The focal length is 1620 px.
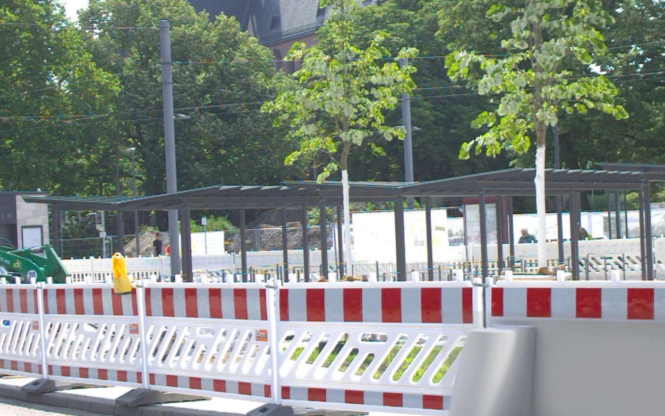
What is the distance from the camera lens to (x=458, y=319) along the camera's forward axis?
1133 centimetres

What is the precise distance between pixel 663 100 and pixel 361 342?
53.6 m

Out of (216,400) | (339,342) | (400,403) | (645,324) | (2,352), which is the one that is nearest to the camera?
(645,324)

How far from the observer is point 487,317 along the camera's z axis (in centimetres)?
1107

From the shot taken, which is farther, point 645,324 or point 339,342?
point 339,342

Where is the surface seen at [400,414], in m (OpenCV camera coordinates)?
(0.51, 1.52, 11.99)

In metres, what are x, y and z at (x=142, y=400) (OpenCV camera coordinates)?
(-1.68, 1.69, 14.27)

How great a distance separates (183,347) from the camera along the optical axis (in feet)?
68.7

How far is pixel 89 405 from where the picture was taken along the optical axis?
15155mm

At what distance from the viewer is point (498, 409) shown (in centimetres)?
1100

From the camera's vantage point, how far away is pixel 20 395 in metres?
16.7

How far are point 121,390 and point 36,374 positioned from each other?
2.57 meters

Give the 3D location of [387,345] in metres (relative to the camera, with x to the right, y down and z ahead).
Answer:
(0.76, 1.92, 22.72)

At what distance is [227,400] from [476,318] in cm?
357

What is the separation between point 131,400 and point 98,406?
690 mm

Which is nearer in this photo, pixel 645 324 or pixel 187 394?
pixel 645 324

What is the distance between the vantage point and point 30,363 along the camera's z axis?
55.0 feet

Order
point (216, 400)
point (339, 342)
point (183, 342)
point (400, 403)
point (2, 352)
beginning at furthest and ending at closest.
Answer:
point (339, 342)
point (183, 342)
point (2, 352)
point (216, 400)
point (400, 403)

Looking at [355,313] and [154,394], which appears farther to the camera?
[154,394]

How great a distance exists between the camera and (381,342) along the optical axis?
2266cm

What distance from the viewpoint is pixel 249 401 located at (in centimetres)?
1413

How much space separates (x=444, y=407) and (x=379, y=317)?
35.2 inches

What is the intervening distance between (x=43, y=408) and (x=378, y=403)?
449 centimetres
